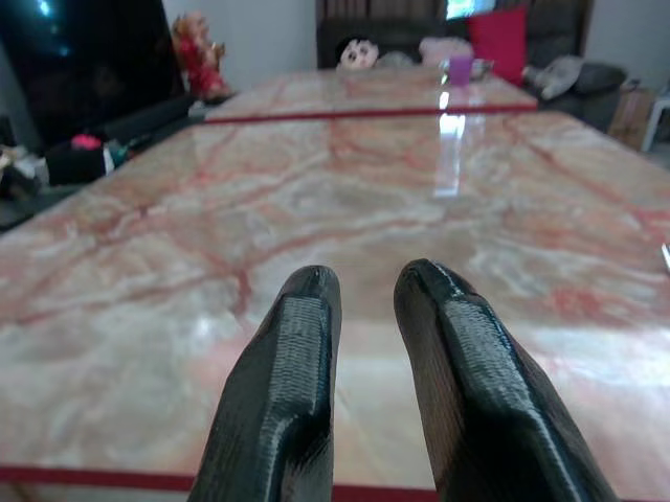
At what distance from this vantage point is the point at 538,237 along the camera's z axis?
0.436 metres

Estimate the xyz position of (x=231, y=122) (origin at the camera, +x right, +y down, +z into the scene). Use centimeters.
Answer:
(-26.3, -32.5, 106.3)

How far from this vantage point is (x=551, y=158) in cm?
66.0

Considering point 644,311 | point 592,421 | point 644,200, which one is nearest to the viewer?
point 592,421

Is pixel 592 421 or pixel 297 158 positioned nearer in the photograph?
pixel 592 421

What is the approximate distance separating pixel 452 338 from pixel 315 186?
55.8cm

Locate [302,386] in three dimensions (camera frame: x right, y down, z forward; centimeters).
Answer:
(-0.5, 1.9, 5.8)

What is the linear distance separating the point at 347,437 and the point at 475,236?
0.895ft

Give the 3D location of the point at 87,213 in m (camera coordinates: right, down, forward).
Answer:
(-0.343, -0.053, 0.581)

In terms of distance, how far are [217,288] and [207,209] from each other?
0.202 m

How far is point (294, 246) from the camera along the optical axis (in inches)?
18.00

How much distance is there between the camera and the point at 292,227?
19.66 inches

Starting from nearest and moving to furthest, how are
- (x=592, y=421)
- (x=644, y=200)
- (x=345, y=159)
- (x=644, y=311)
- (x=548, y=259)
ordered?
(x=592, y=421) < (x=644, y=311) < (x=548, y=259) < (x=644, y=200) < (x=345, y=159)

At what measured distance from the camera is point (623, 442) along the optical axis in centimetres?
23.3

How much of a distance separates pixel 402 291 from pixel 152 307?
334 mm

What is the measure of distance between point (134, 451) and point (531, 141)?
75.0cm

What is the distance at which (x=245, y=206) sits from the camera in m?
0.564

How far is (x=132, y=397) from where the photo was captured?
0.944 feet

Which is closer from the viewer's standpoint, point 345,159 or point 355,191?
point 355,191

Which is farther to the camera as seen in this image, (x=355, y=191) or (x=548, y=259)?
(x=355, y=191)

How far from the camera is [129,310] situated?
0.377 meters

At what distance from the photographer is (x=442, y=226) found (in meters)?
0.474

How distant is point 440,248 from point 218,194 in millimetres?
342
